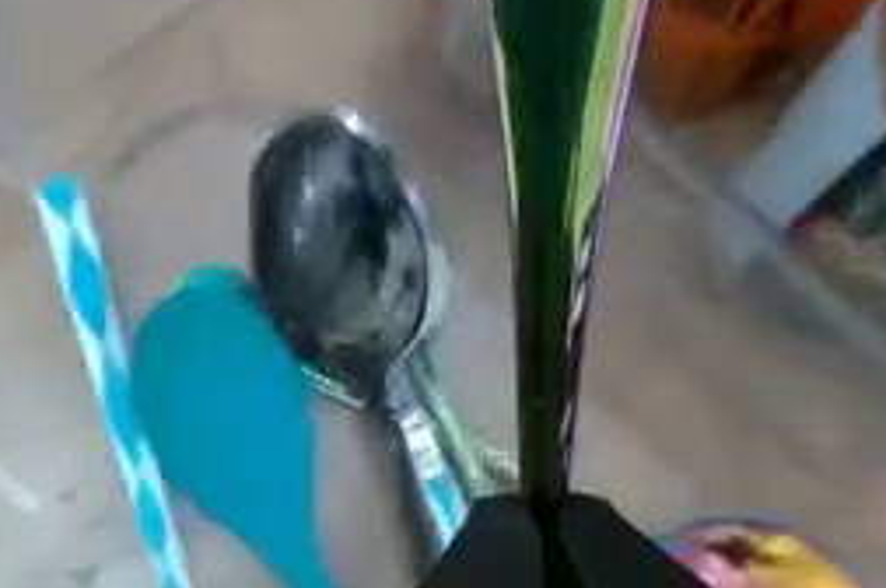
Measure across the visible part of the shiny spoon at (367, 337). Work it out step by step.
Real size ≈ 3.8 cm
Opposite edges: (310, 370), (447, 292)
Apparent size = √((447 - 310)² + (370 - 292)²) = 158 px
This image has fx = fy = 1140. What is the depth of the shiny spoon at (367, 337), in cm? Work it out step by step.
Distance from the camera = focal length × real size / apparent size = 1140 × 3.8 / 158 = 27.4 cm
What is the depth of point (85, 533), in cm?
25.7
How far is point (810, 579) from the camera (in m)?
0.254
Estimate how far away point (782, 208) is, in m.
0.262
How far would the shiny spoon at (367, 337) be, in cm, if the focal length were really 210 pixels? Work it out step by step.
Distance from the camera = focal length × real size / apparent size = 210 × 3.8 / 158 = 5.1 cm
